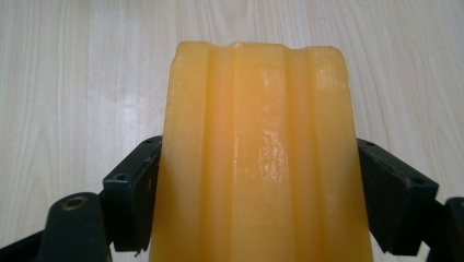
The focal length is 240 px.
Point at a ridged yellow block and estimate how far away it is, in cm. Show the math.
Position in the image: (259, 198)
Opposite edges: (162, 152), (357, 152)
Apparent span = 357 − 162 = 195 px
True span ≈ 6.5 cm
Distance = focal length × true span ÷ apparent span = 240 × 6.5 ÷ 195 = 8.0 cm
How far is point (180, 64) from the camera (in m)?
0.09
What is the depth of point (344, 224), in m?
0.07
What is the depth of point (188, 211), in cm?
7.3
